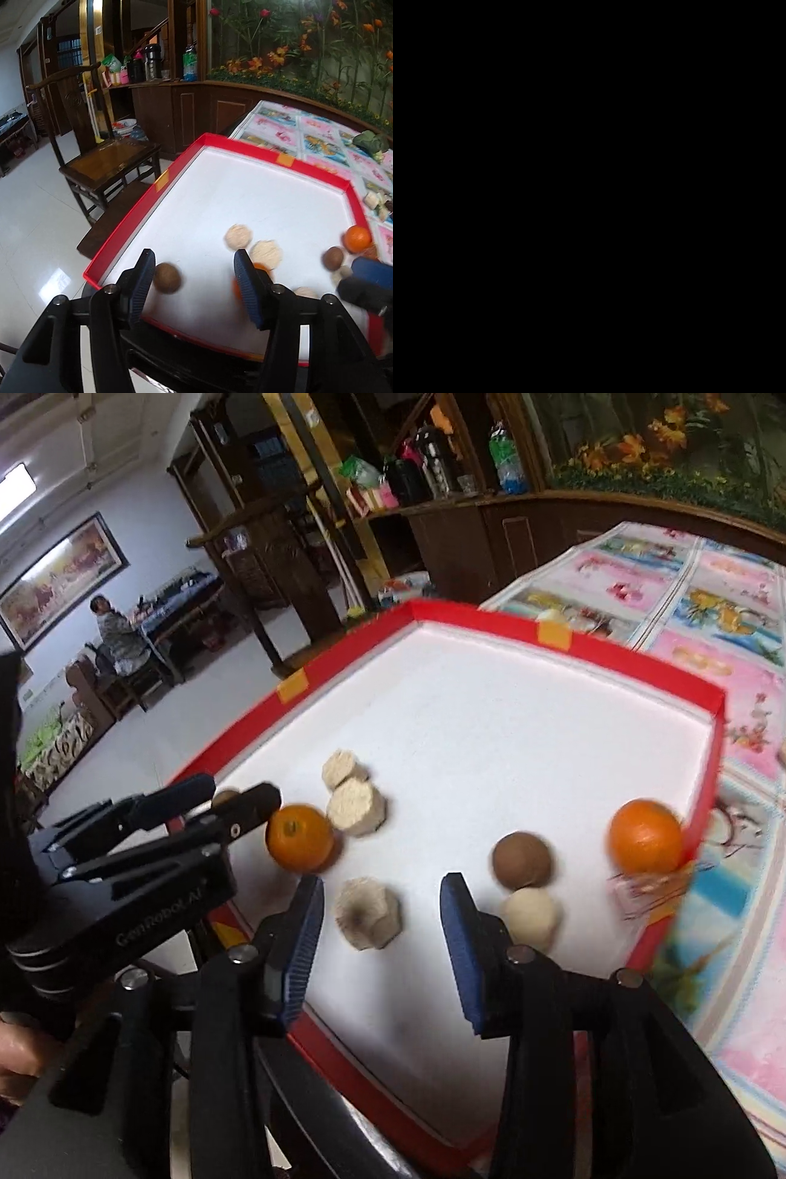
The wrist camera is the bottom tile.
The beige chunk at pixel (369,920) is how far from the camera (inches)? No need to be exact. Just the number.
5
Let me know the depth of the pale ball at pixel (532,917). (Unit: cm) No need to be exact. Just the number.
12
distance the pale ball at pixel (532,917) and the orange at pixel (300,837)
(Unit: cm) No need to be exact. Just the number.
10
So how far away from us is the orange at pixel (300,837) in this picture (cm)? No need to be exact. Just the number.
16
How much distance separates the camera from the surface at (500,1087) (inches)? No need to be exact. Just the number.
4
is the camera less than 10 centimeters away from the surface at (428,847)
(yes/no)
no
